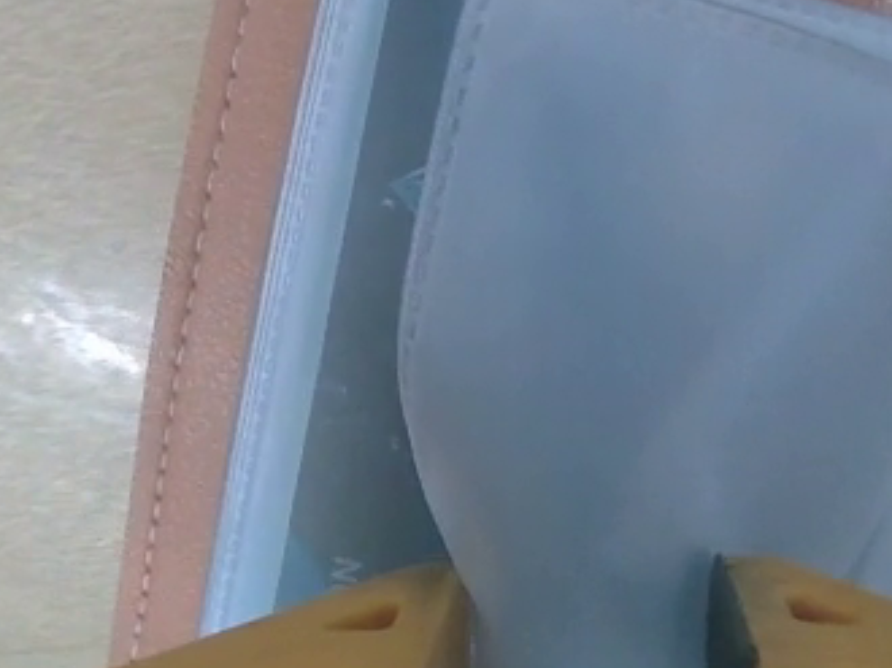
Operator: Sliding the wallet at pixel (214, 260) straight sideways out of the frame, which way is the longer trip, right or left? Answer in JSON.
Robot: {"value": "right"}
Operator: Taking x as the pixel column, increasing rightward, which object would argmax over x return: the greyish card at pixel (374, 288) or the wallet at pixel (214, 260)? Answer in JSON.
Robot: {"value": "the greyish card"}
